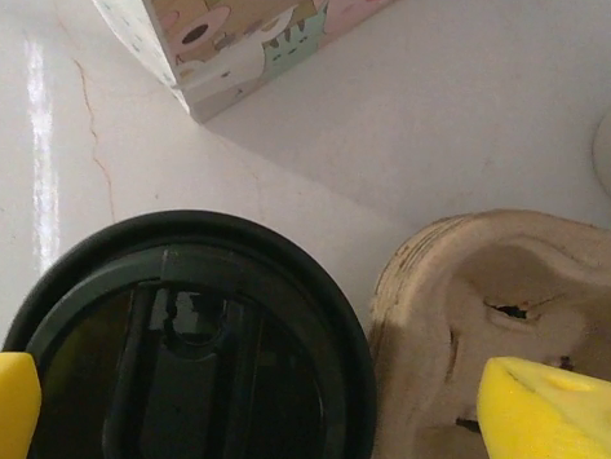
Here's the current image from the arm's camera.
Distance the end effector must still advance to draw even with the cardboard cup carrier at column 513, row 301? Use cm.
7.9 centimeters

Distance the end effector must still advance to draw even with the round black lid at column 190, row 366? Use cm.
1.0 centimeters

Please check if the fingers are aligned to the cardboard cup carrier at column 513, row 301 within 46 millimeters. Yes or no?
no

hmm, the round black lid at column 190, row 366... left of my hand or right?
left

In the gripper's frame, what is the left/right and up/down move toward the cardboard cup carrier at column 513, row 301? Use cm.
9.3 centimeters right, then 4.4 centimeters down

